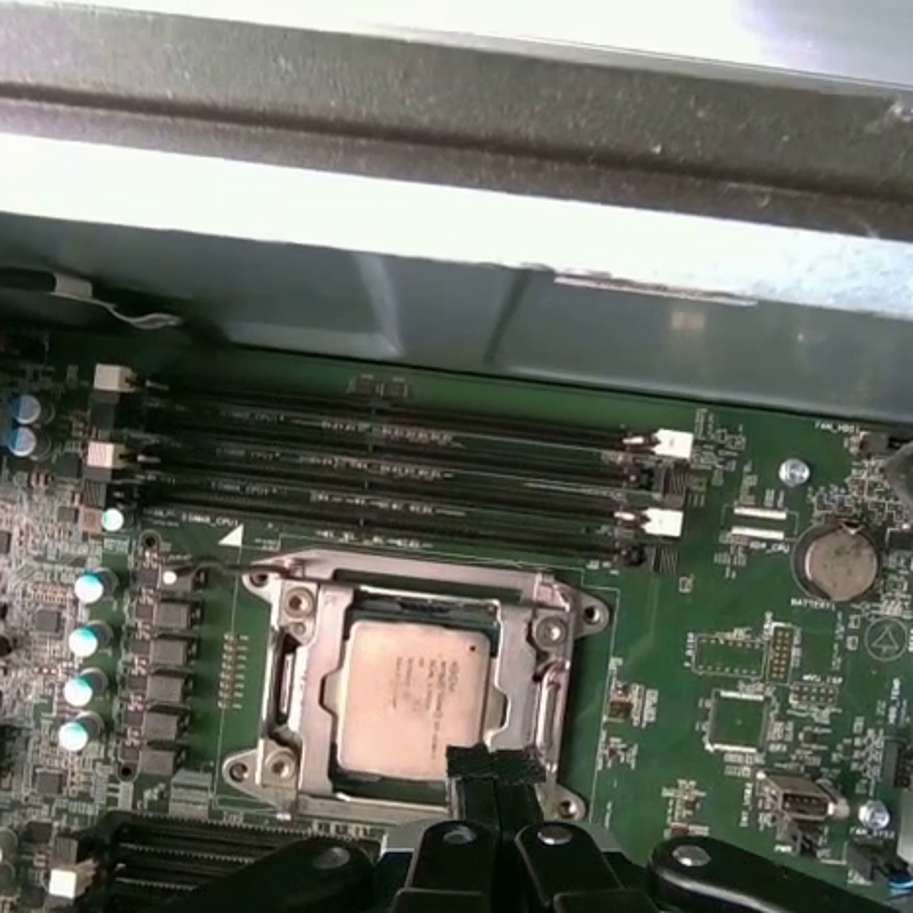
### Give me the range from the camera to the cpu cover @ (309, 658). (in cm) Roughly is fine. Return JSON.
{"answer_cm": 21}

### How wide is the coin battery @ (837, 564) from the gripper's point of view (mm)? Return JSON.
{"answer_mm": 23}

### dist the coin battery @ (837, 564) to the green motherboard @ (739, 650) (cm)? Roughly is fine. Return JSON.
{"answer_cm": 4}

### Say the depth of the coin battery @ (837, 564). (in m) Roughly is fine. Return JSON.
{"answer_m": 0.21}

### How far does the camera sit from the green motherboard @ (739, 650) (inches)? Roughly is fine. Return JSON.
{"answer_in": 9}

